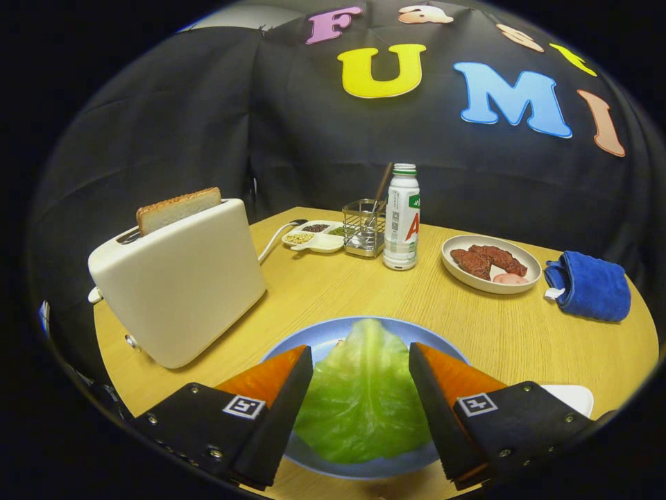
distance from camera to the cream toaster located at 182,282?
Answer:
7.9in.
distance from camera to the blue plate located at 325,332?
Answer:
9.5in.
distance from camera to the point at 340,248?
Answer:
19.2in.
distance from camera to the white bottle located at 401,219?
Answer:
13.8in.
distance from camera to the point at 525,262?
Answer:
12.8in.
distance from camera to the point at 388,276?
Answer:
14.9in.
